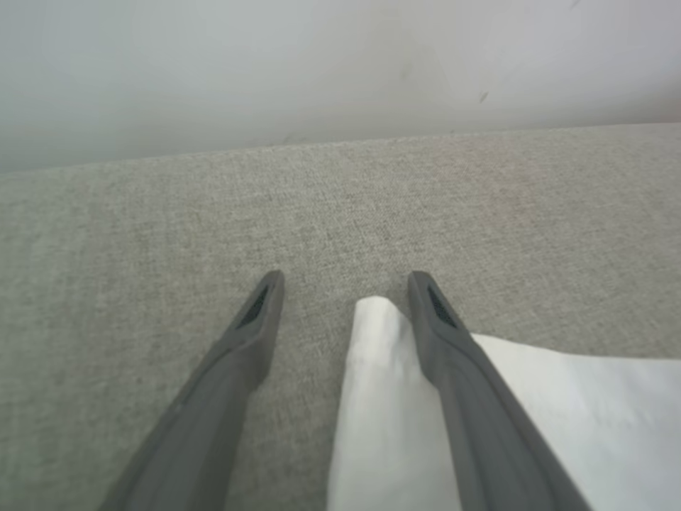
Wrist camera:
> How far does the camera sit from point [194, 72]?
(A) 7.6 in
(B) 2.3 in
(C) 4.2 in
A
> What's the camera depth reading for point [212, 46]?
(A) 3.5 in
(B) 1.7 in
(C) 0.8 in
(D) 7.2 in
D
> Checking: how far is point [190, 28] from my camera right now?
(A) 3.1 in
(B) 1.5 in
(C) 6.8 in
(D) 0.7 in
C
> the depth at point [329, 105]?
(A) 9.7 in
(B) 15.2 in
A
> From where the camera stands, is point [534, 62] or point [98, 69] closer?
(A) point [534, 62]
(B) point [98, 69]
B
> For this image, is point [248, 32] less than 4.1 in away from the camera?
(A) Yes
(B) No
B
